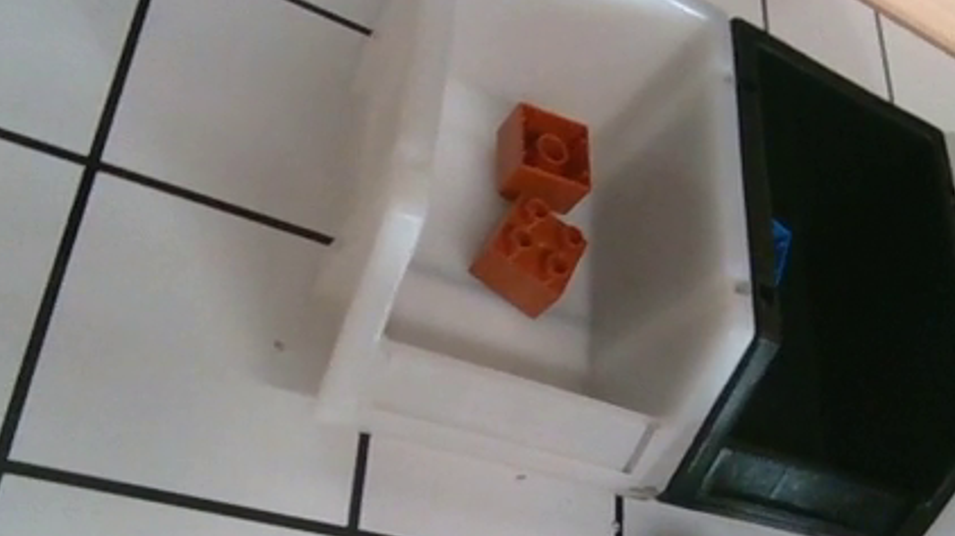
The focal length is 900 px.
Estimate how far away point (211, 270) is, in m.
0.284
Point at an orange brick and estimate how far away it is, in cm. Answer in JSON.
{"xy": [530, 258], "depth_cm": 32.3}
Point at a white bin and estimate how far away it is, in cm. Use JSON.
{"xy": [505, 12], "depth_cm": 33.0}
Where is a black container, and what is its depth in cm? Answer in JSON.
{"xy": [856, 412], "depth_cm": 38.0}
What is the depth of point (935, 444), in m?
0.342
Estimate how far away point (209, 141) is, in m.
0.300
